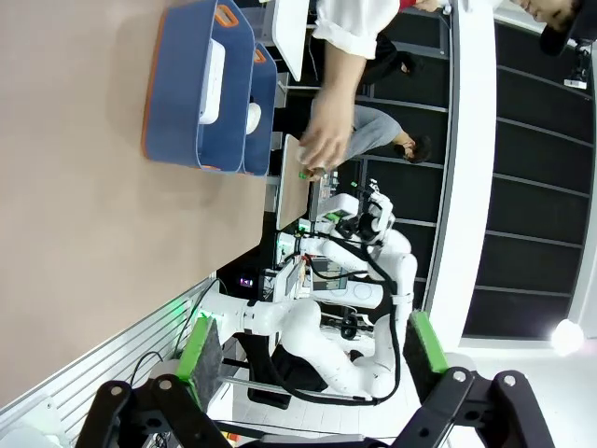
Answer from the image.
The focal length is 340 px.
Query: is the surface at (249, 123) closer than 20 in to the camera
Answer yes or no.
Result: no
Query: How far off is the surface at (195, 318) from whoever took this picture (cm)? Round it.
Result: 101 cm
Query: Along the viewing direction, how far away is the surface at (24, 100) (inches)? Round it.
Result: 9 in
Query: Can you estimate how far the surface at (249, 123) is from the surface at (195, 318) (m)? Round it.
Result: 0.64 m
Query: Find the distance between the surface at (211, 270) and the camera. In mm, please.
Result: 774 mm
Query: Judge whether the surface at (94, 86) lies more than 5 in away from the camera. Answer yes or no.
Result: yes
